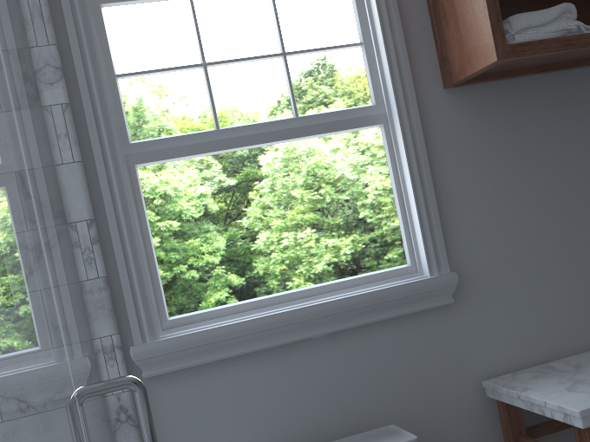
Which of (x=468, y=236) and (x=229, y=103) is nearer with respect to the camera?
(x=468, y=236)

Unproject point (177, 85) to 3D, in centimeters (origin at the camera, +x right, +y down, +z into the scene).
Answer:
(-228, -264, 1526)

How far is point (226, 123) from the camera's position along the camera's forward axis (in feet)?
49.7

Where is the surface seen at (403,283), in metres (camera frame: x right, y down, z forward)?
(0.33, 0.19, 2.35)

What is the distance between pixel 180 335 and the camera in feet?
7.16

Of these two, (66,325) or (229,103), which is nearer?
(66,325)

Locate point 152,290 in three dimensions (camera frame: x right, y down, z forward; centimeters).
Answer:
(-41, 20, 224)

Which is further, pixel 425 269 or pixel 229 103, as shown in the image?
pixel 229 103

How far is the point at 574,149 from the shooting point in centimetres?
257

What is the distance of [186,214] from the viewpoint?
14.7 metres

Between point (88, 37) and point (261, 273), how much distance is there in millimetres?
12423

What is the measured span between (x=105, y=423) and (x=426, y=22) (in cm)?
168

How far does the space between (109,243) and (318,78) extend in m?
13.5

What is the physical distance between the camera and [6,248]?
148 centimetres

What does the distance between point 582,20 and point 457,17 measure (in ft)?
1.88

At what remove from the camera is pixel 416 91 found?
8.02ft

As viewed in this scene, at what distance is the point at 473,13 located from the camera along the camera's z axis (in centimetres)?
220

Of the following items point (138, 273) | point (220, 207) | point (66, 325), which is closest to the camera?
point (66, 325)

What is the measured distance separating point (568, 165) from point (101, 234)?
1524 millimetres

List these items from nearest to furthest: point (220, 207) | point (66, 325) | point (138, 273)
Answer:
point (66, 325)
point (138, 273)
point (220, 207)

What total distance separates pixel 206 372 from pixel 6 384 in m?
0.83

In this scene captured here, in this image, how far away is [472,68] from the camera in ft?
7.42

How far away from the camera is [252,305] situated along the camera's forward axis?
2323 mm
